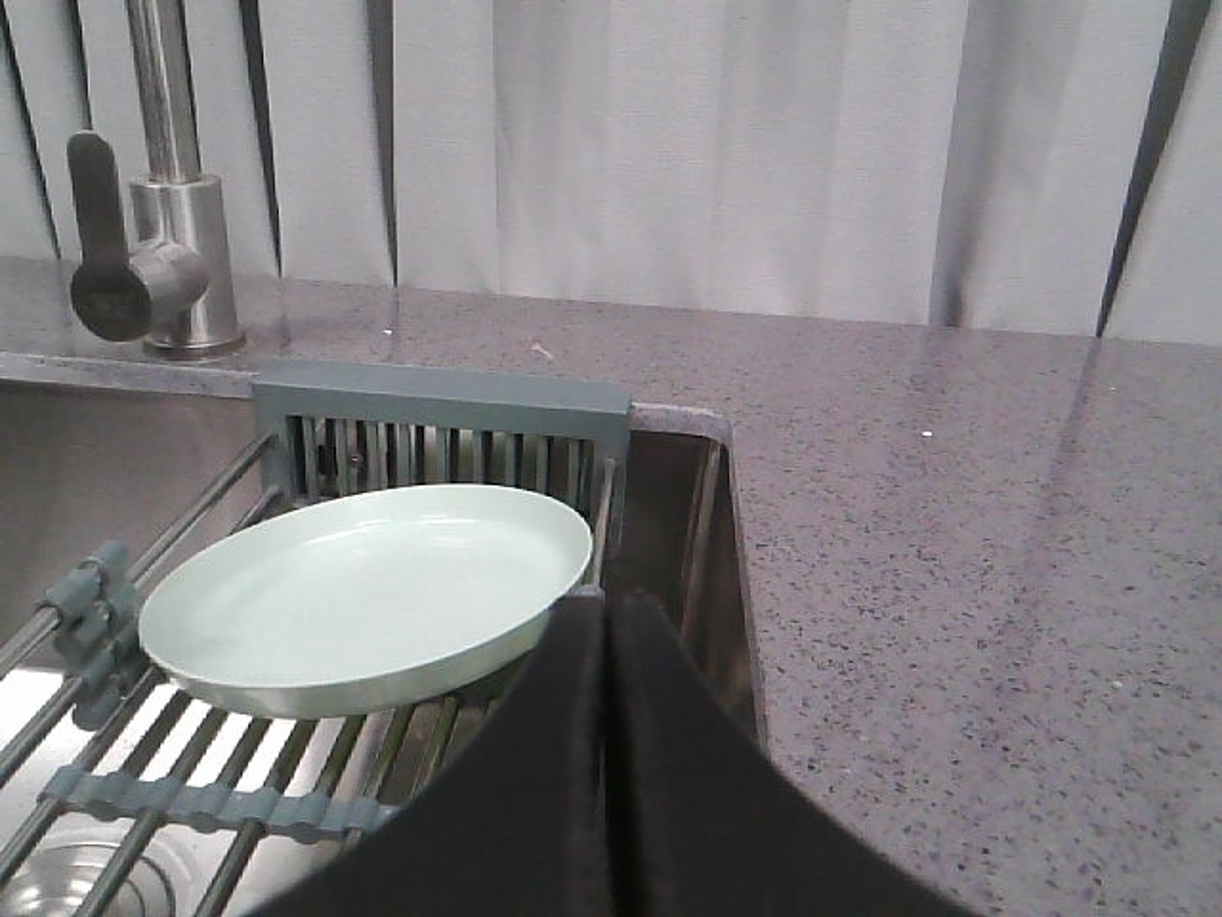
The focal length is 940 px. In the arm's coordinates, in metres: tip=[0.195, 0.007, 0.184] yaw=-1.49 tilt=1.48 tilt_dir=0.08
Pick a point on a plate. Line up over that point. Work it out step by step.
Plate: pixel (379, 600)
Where the gripper would land: below the picture
Offset right in the picture ≈ -0.088 m
Offset up in the picture ≈ 0.244 m
Picture right, in the arm's axes = (cos(yaw), sin(yaw)) = (cos(-1.49), sin(-1.49)) = (0.081, -0.997)
Picture up, in the arm's axes = (-sin(yaw), cos(yaw)) = (0.997, 0.081)
Move = offset right × picture right + offset up × picture up = -0.088 × (0.081, -0.997) + 0.244 × (0.997, 0.081) = (0.236, 0.107) m
Target = tip + move = (0.195, 0.007) + (0.236, 0.107) = (0.431, 0.114) m
Distance to move = √(0.236² + 0.107²) = 0.259 m
Lined up before moving (within 0.02 m)? 0.259 ≥ 0.02, so no
